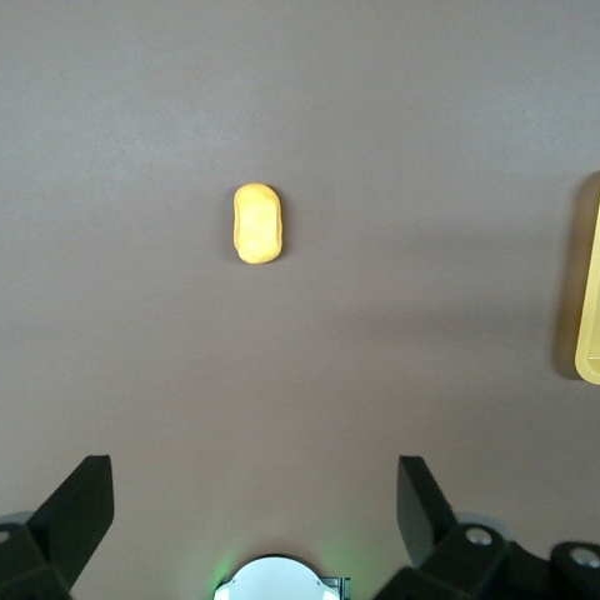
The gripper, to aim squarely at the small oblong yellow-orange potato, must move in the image up.
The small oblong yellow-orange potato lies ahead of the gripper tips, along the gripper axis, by 38.9 cm.
